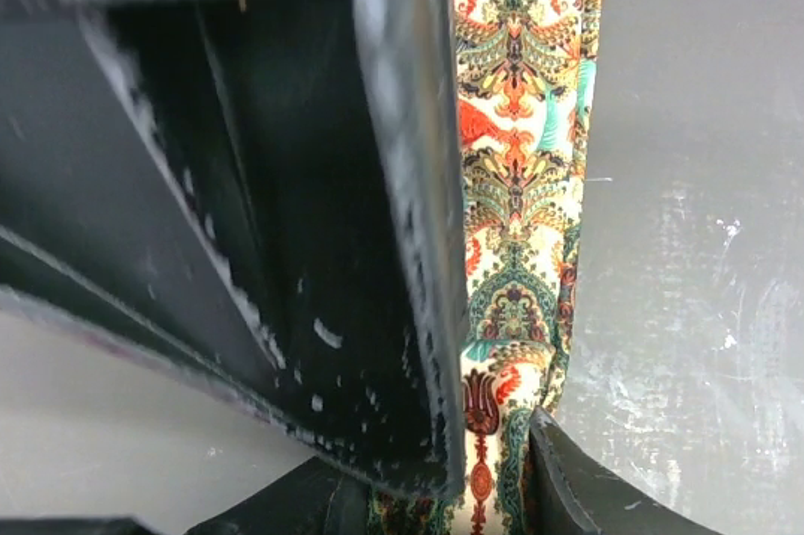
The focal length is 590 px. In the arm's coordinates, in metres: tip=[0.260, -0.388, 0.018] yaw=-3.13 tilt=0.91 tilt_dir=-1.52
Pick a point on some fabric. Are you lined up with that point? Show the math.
Fabric: at (525, 38)
Spot straight below the gripper: (455, 421)
Error right in the picture ≈ 0.018 m
Error up in the picture ≈ 0.089 m
Picture right, in the arm's axes = (cos(yaw), sin(yaw)) = (cos(-3.13), sin(-3.13)) = (-1.000, -0.012)
Picture up, in the arm's axes = (-sin(yaw), cos(yaw)) = (0.012, -1.000)
Move = error right * picture right + error up * picture up = 0.018 * (-1.000, -0.012) + 0.089 * (0.012, -1.000) = (-0.017, -0.089) m
New position = tip + move = (0.260, -0.388) + (-0.017, -0.089) = (0.243, -0.477) m
Length of the move = sqrt((-0.017)^2 + (-0.089)^2) = 0.091 m
Lined up (within 0.02 m)? 0.091 >= 0.02, so no
